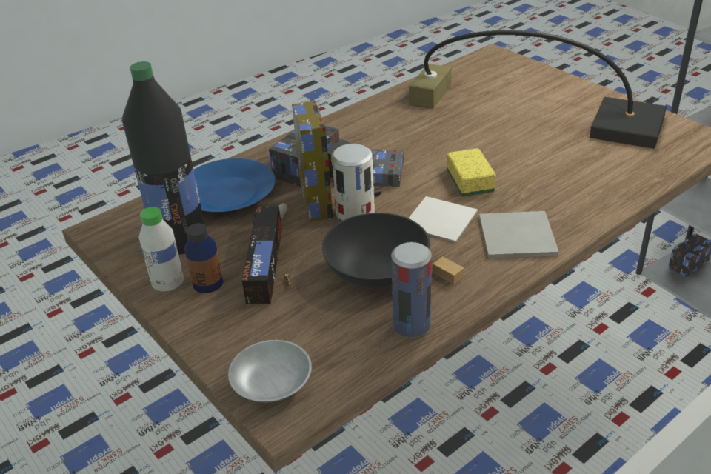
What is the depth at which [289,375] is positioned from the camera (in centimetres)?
105.0

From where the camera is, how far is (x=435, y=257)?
1.240m

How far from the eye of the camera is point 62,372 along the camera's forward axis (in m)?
2.265

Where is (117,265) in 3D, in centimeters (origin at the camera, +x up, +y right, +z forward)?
(-4.6, -38.2, 126.3)

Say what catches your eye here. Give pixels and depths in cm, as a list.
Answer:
- plate (232, 184): 143.0 cm
- box (262, 256): 118.7 cm

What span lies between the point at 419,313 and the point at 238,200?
18.29 inches

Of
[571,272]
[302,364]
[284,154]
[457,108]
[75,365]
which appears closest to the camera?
[302,364]

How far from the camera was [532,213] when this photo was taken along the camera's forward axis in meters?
1.305

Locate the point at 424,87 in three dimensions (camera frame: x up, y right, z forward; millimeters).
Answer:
(305, 141, 1605)

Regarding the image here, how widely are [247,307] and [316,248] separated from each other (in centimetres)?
16.7

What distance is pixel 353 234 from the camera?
49.39 inches

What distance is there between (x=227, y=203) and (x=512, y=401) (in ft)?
3.560

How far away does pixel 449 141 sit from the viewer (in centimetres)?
152.1

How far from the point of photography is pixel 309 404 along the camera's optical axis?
1.013 meters

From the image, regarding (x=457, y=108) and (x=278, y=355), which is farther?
(x=457, y=108)

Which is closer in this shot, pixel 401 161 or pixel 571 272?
pixel 401 161

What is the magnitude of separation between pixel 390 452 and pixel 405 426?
0.093 m

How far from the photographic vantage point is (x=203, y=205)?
53.94 inches
